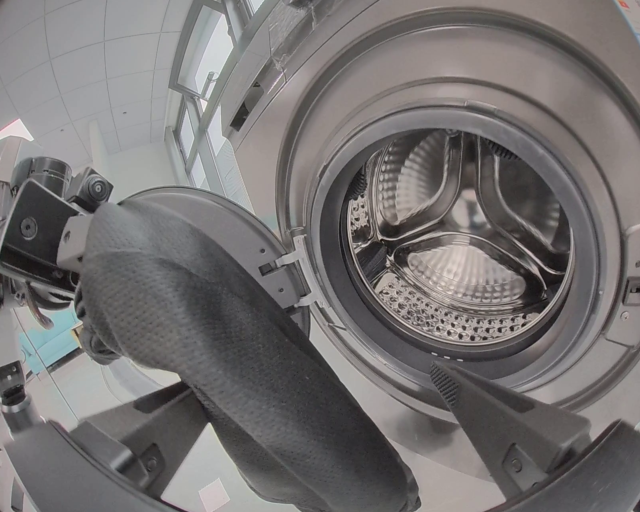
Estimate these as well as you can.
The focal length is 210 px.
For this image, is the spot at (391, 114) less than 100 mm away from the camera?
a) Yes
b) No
b)
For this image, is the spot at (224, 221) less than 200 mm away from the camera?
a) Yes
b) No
b)
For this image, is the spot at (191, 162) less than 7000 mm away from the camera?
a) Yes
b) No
a)
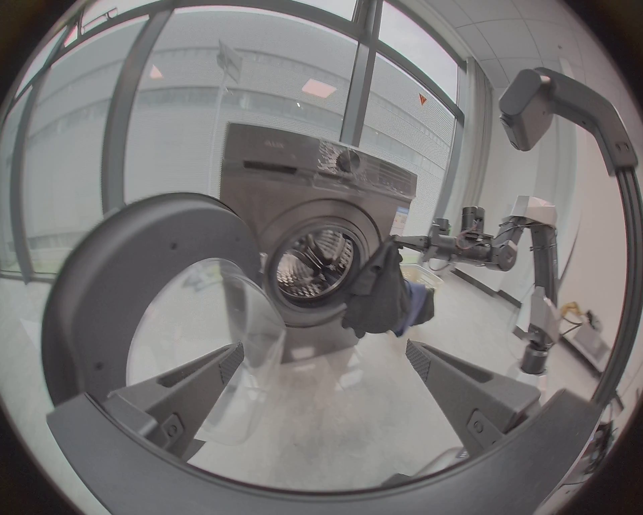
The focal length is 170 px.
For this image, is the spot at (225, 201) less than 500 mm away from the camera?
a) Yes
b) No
a)
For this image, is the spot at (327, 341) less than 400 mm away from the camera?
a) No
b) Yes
a)
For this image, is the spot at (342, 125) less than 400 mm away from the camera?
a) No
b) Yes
a)
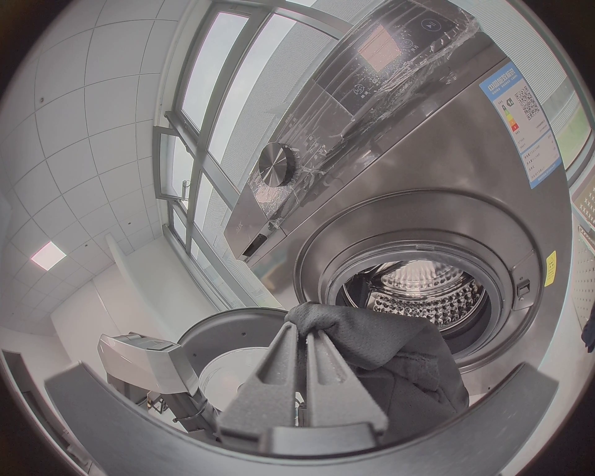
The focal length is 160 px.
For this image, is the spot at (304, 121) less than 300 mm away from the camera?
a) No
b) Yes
b)
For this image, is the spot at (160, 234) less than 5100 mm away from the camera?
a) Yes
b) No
a)
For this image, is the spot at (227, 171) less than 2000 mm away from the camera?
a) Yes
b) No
a)
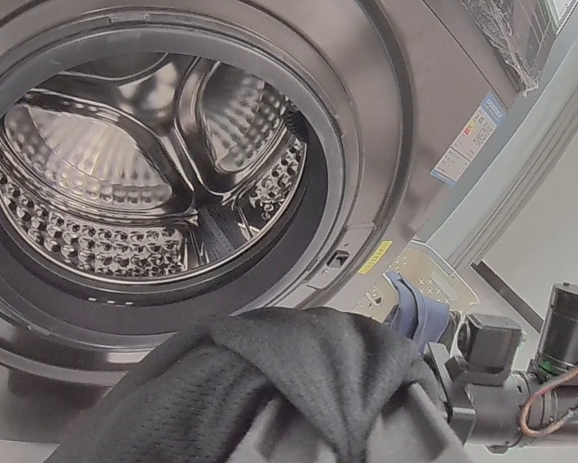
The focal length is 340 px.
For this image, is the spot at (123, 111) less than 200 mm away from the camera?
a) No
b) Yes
a)
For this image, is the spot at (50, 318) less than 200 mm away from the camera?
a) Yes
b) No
b)
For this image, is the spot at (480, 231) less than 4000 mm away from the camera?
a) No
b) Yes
b)
